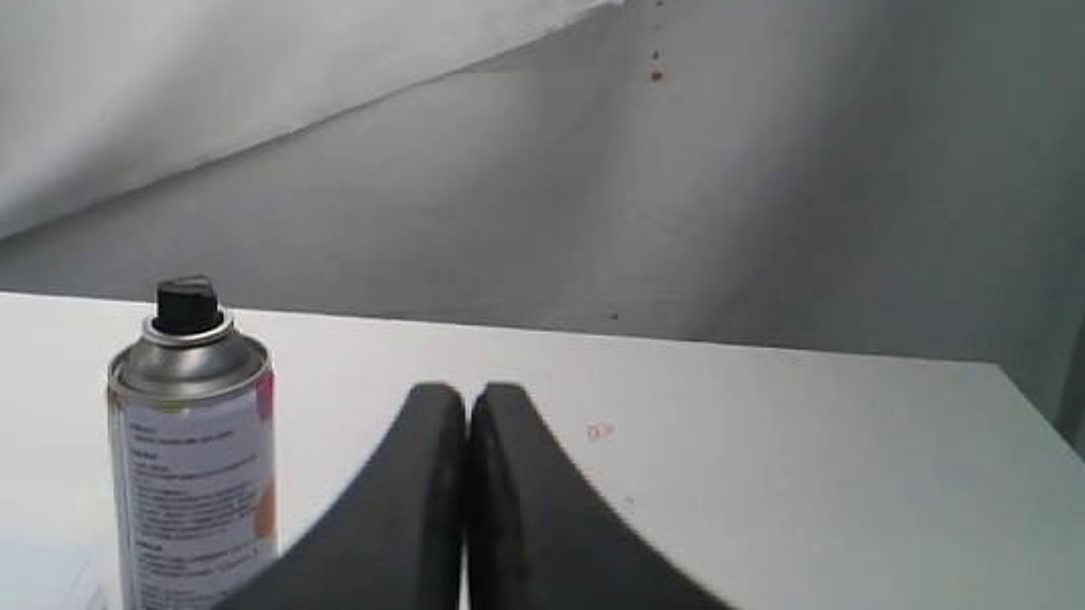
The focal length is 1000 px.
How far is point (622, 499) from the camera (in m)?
0.527
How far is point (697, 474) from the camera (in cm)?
55.2
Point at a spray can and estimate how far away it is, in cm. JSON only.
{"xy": [192, 458], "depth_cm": 36.0}
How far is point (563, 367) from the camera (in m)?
0.668
